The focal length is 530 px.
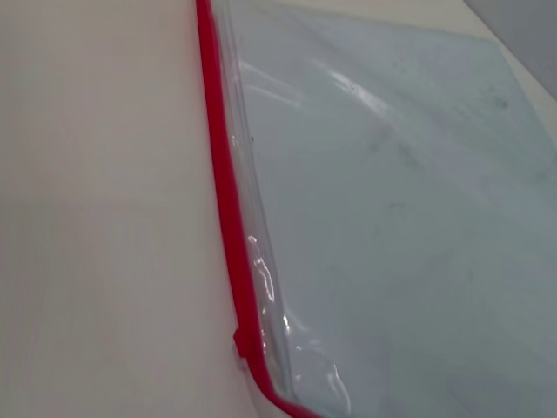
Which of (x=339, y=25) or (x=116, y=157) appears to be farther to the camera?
(x=339, y=25)

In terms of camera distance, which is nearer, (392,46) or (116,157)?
(116,157)

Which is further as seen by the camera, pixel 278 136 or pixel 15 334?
pixel 278 136

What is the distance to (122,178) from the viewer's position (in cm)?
22.2

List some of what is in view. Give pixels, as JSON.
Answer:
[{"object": "small red bump", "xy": [244, 340]}, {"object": "zipper", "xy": [228, 210]}]

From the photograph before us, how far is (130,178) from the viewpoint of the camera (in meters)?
0.223

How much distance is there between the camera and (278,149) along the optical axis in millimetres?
274

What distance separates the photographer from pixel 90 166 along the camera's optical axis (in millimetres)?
220

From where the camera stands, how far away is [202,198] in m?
0.234

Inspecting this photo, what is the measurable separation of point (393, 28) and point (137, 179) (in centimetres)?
22.9

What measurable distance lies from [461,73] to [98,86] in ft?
0.799

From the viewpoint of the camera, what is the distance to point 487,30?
0.411m

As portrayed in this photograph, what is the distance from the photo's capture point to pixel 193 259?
22.3 centimetres

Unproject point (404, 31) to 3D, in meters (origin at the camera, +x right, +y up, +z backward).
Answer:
(0.083, 0.124, -0.370)

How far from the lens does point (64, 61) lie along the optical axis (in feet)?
0.796

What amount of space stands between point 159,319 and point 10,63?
13.2 cm

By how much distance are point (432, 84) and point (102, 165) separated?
0.740 feet

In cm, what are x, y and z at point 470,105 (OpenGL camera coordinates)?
(12.2, 6.9, -35.0)
